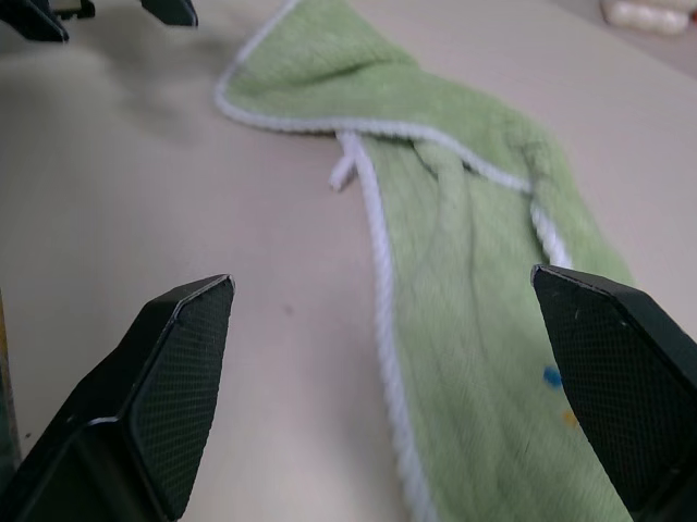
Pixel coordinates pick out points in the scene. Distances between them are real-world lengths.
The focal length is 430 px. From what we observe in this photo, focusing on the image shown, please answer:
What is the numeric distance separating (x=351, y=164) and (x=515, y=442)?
18.3 centimetres

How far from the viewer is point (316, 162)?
0.284 m

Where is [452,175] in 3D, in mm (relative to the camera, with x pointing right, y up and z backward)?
(67, 53, -267)

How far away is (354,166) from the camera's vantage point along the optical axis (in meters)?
0.280

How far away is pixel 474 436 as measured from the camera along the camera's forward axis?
0.180 meters

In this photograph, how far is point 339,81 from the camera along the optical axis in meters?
0.318

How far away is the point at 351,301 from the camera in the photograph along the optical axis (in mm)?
220

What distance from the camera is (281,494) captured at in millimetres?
164

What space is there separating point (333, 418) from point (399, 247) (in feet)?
0.331

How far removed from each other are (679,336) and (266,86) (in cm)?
32.0

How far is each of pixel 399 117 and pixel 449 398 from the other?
7.19 inches

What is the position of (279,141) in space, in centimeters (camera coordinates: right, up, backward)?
(-4.4, 8.1, -29.4)

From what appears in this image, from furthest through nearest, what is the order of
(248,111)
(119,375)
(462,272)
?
(248,111) > (462,272) > (119,375)

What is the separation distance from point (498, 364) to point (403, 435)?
5.6 cm

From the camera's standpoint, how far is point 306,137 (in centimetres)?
29.8

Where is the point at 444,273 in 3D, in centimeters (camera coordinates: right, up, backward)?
(5.4, -0.7, -23.1)

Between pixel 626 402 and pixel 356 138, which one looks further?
pixel 356 138

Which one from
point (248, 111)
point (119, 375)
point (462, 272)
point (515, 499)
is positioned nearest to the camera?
point (119, 375)

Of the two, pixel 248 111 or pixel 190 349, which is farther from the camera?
pixel 248 111

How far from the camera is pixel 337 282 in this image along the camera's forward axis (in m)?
0.227

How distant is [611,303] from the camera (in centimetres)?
7.3

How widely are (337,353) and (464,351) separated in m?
0.060

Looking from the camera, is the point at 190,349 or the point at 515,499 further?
the point at 515,499
